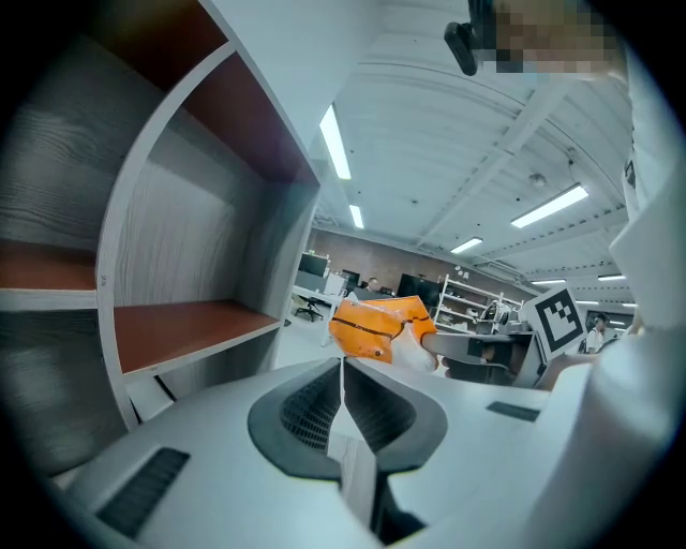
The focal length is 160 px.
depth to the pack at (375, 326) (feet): 0.5
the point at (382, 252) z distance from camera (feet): 16.2
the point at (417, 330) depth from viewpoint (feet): 0.6
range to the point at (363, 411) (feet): 0.3
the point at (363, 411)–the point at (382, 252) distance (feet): 16.6
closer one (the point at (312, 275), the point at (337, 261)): point at (312, 275)
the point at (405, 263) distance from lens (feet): 15.6
